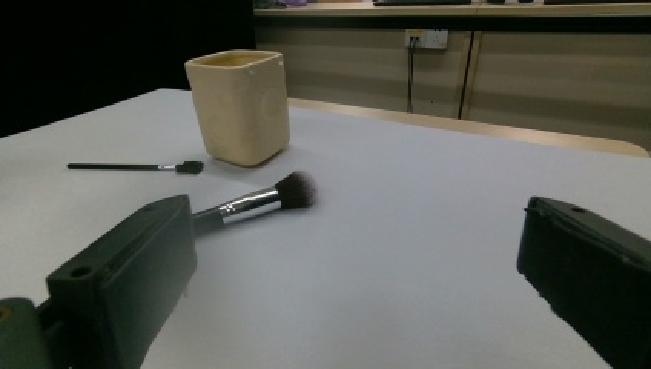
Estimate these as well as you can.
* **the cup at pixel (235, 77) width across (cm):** 10
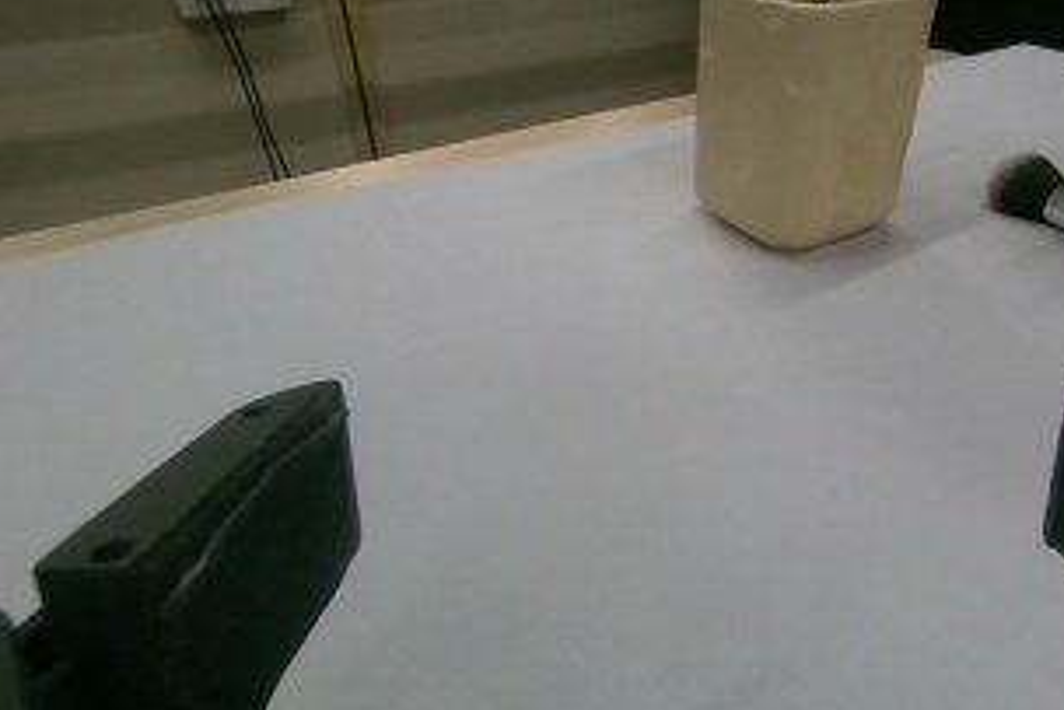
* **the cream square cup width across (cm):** 10
